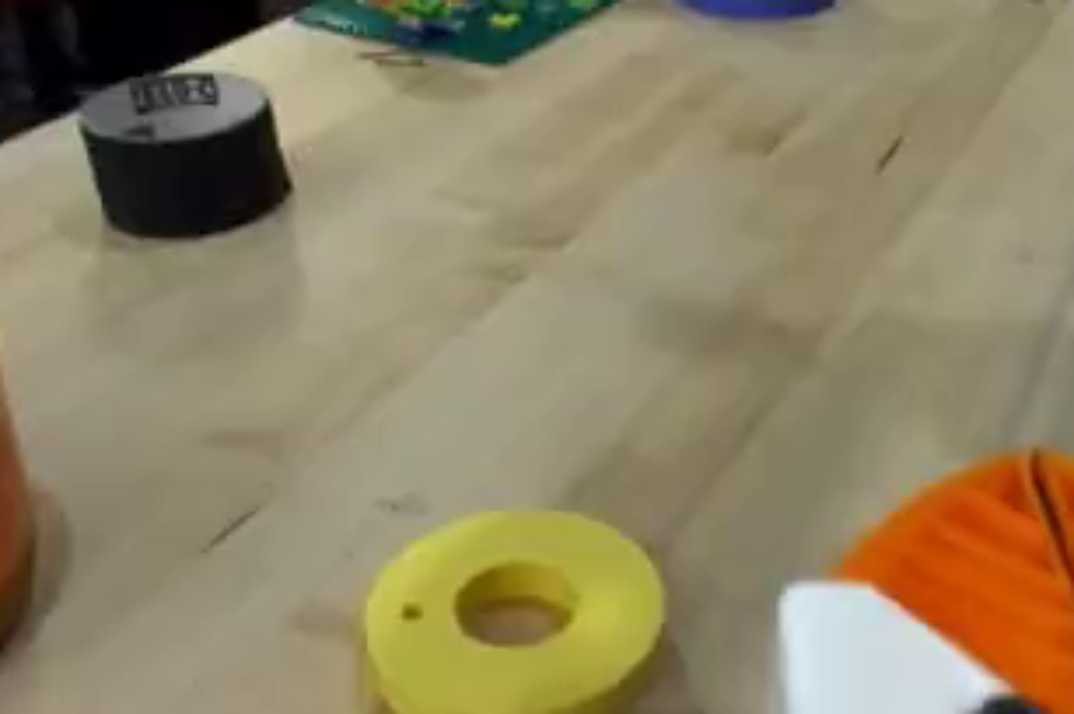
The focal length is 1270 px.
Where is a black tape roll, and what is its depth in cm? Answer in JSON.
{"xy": [183, 138], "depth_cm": 57.2}
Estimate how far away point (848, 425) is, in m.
0.486
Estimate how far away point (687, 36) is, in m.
0.827
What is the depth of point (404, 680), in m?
0.355
